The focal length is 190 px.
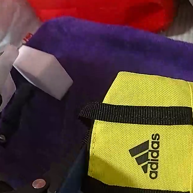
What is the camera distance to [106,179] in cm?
9.6

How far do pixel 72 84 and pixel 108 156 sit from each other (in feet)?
0.49

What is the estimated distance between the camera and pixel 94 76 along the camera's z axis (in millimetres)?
234

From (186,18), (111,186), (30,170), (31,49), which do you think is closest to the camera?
(111,186)

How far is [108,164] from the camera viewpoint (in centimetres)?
9.9

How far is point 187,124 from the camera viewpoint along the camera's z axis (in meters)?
0.09

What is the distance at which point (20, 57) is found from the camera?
0.22 m

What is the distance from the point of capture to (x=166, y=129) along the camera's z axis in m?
0.10

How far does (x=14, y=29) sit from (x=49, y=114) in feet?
0.64

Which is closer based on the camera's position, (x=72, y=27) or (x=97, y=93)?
(x=97, y=93)

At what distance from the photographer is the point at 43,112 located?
22.9 cm

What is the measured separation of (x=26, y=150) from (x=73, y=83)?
0.329 ft

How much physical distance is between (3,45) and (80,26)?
0.559 feet

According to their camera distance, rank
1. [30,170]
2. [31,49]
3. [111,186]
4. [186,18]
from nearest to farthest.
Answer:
1. [111,186]
2. [30,170]
3. [31,49]
4. [186,18]

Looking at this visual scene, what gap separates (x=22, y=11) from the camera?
1.008 feet

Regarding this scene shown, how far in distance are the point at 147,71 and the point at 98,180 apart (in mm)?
146

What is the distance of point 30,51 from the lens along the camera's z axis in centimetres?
21.6

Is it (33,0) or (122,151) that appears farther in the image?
(33,0)

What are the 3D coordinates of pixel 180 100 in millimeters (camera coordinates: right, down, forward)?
(48, 2, 100)

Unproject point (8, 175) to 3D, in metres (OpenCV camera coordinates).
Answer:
(-0.095, 0.078, 0.166)

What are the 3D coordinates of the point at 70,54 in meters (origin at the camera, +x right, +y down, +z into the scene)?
(-0.039, -0.059, 0.266)

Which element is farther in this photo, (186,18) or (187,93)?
(186,18)

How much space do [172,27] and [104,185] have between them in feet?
0.78
